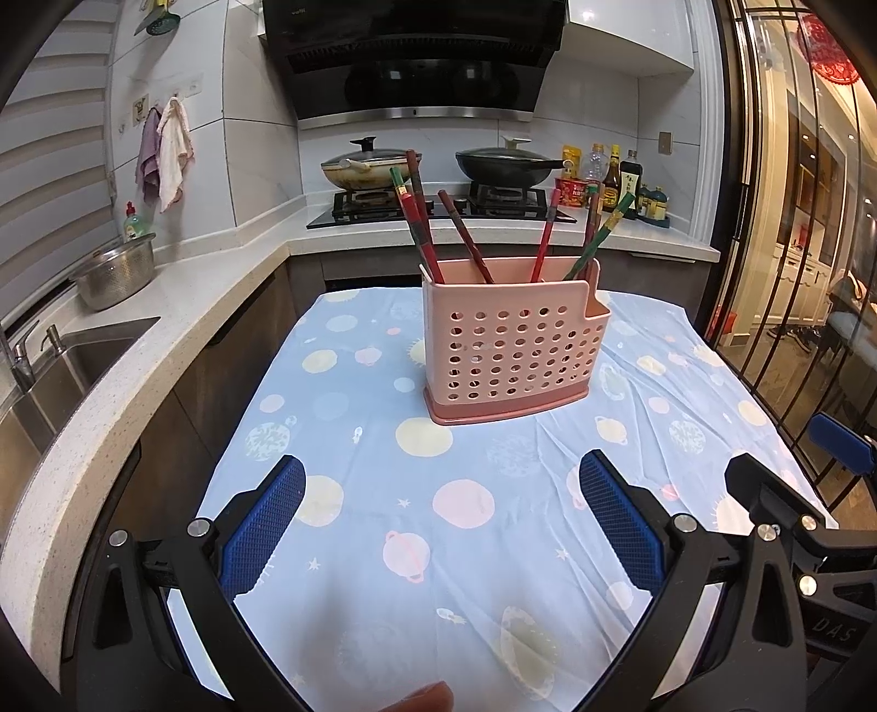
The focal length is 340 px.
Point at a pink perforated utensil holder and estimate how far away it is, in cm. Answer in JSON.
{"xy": [513, 347], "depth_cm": 29.2}
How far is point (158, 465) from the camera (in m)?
0.30
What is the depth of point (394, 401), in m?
0.36
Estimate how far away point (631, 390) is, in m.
0.36
